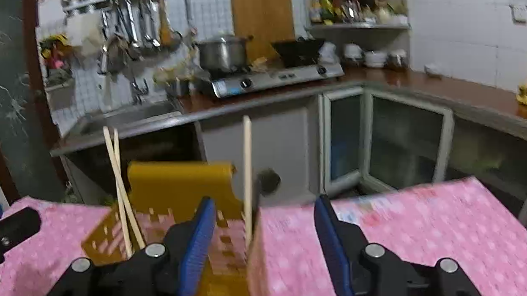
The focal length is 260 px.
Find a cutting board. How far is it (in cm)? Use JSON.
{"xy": [262, 14], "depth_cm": 154.0}
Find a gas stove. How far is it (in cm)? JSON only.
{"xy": [274, 77], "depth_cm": 116.7}
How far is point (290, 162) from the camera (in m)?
1.346
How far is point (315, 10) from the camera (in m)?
1.638
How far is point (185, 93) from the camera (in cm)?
134.9
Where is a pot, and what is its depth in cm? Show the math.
Pixel: (222, 52)
Edge pixels: (199, 60), (246, 53)
Apparent span = √((246 - 199)² + (60 - 53)²) = 48 px
Physical span ≈ 23.2 cm
Distance = focal length · physical span / apparent span = 260 · 23.2 / 48 = 125.7 cm
